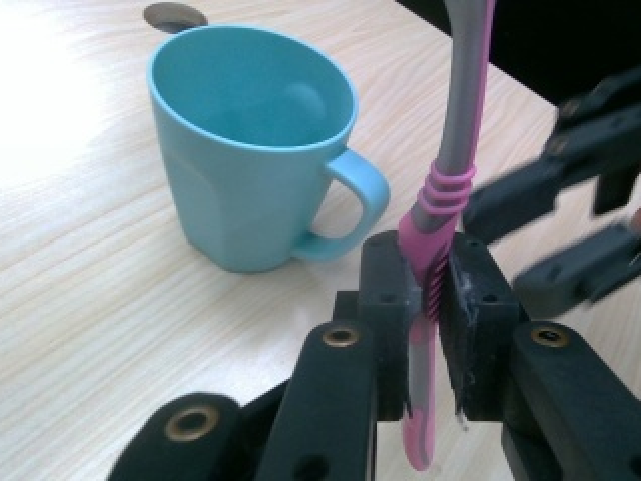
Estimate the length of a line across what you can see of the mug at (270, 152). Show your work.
Physical size ≈ 11.8 cm
Edges: (239, 27), (296, 257)
Size in the image = √((296 − 239)² + (257 − 27)²) = 237 px
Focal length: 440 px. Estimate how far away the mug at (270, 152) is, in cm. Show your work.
Distance from the camera = focal length × physical size / size in the image = 440 × 11.8 / 237 = 21.9 cm
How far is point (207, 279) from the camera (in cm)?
23.6
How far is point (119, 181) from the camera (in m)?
0.256
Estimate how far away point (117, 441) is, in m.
0.181
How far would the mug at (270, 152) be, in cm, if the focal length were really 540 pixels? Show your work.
Distance from the camera = focal length × physical size / size in the image = 540 × 11.8 / 237 = 26.9 cm
